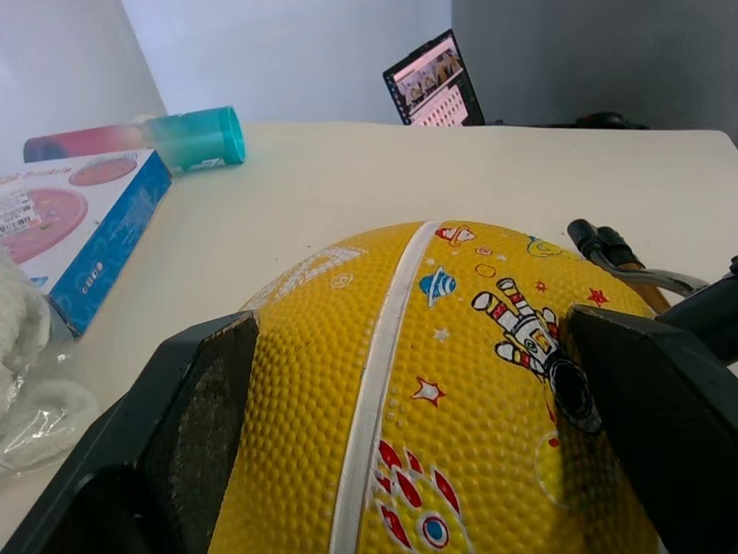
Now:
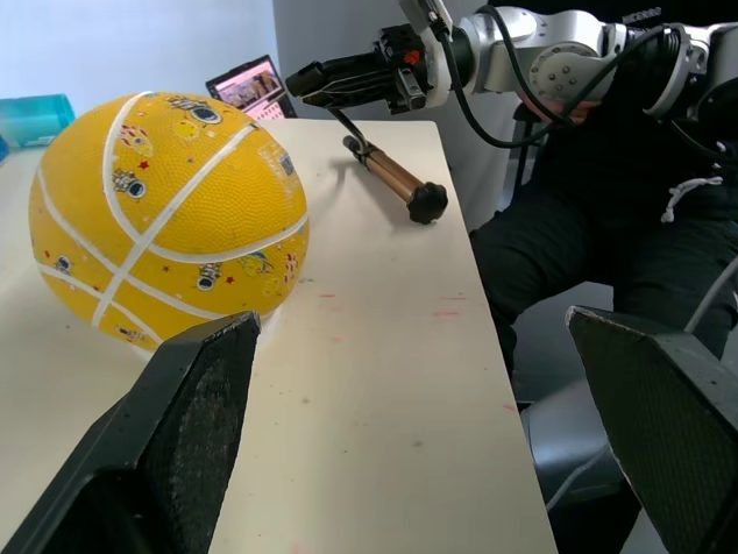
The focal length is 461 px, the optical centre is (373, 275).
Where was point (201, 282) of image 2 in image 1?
out of view
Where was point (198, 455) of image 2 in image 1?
on the gripper
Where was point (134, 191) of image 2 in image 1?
out of view
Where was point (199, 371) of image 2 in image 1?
on the gripper
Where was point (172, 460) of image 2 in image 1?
on the gripper
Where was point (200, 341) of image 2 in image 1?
on the gripper
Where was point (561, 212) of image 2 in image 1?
out of view
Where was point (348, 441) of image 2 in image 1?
out of view
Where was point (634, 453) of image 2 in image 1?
on the gripper
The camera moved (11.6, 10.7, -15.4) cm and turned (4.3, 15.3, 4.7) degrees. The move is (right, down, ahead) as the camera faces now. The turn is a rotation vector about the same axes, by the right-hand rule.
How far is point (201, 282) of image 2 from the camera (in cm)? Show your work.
In image 1: out of view, so can't triangulate
Depth: about 22.6 cm
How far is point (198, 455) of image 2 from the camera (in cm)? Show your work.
In image 1: it moves with the camera, so can't triangulate
Depth: about 6.9 cm
